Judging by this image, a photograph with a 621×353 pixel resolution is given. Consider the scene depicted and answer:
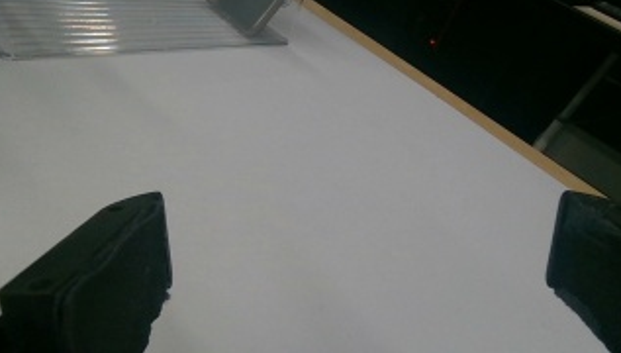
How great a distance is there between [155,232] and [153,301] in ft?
0.04

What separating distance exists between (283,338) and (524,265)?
18.3cm

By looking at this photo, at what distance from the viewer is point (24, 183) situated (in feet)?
0.65

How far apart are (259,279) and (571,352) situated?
18.0 centimetres

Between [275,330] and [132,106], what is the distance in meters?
0.17

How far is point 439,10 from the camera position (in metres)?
1.85

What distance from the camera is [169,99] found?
0.949ft

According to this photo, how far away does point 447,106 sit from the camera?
17.73 inches

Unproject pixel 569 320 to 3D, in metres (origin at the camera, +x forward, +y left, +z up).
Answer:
(0.252, -0.157, -0.087)

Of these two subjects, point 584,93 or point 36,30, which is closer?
point 36,30

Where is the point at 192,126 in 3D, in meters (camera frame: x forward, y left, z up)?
(0.275, 0.075, 0.032)

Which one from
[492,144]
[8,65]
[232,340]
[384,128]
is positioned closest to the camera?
[232,340]

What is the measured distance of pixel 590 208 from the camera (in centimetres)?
8.0

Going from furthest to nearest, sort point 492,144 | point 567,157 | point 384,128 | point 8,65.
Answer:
point 567,157 > point 492,144 > point 384,128 > point 8,65

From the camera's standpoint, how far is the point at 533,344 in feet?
0.75

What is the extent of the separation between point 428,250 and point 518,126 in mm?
1564

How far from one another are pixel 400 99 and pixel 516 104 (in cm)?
138.9

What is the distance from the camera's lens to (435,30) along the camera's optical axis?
6.267 feet

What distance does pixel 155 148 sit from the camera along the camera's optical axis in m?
0.25

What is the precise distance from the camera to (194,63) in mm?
338

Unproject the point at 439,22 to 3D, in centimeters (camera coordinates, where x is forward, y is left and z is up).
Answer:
(188.7, -57.7, 68.5)

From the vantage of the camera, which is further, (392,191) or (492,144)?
(492,144)

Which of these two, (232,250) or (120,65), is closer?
(232,250)
